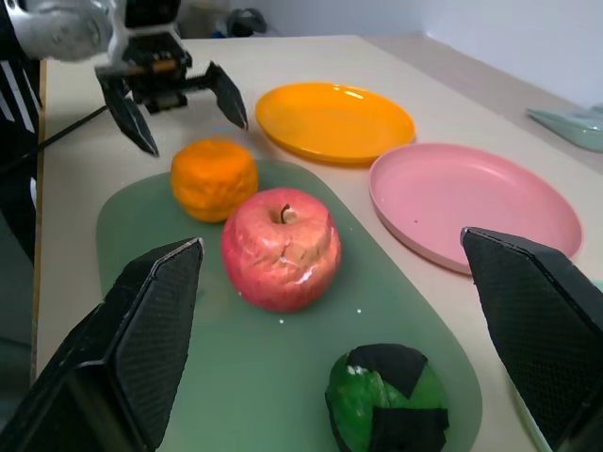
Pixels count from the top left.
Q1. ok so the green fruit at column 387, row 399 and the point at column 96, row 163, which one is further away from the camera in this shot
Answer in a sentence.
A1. Looking at the green fruit at column 387, row 399 and the point at column 96, row 163, the one further back is the point at column 96, row 163.

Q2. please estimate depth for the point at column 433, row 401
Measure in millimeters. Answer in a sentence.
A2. The estimated depth of the point at column 433, row 401 from the camera is 173 millimeters.

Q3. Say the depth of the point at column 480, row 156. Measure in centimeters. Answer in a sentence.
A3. Seen from the camera, the point at column 480, row 156 lies at a depth of 41.4 centimeters.

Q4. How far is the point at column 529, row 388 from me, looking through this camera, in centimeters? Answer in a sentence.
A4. The point at column 529, row 388 has a depth from the camera of 7.3 centimeters.

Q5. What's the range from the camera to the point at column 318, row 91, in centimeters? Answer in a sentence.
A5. From the viewpoint of this photo, the point at column 318, row 91 is 51.6 centimeters away.

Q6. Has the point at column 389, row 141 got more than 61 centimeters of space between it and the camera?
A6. No

